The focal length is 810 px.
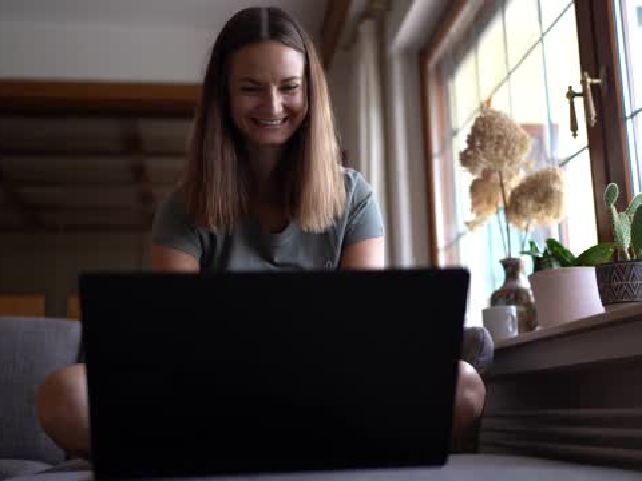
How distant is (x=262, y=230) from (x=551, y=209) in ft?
2.54

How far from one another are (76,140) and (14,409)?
3987 millimetres

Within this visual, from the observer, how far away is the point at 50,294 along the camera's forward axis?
883 cm

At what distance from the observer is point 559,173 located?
1.84 metres

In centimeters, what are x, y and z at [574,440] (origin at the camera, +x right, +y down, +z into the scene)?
(37, 29, 119)

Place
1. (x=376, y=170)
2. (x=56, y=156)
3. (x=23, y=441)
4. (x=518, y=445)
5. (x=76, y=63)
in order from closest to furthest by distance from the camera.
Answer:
1. (x=518, y=445)
2. (x=23, y=441)
3. (x=376, y=170)
4. (x=76, y=63)
5. (x=56, y=156)

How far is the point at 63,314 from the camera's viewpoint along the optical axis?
875 centimetres

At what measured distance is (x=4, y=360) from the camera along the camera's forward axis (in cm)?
189

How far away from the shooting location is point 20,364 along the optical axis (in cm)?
189

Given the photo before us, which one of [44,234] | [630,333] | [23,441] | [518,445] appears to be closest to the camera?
[630,333]

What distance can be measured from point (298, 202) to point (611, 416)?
0.58 meters

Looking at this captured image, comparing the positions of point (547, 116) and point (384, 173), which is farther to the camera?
point (384, 173)

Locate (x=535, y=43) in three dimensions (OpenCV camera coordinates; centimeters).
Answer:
(60, -55, 228)

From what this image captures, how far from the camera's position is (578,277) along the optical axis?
1.50 meters

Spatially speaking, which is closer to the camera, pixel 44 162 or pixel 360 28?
pixel 360 28

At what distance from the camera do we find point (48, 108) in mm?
3951

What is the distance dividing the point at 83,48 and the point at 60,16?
0.57ft

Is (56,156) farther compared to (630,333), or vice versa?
(56,156)

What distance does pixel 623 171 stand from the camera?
1.75m

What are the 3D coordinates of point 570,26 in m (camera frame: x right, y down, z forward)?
(0.63, -0.54, 2.06)

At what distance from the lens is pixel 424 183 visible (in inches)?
129

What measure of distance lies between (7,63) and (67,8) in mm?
395

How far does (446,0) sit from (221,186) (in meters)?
1.86
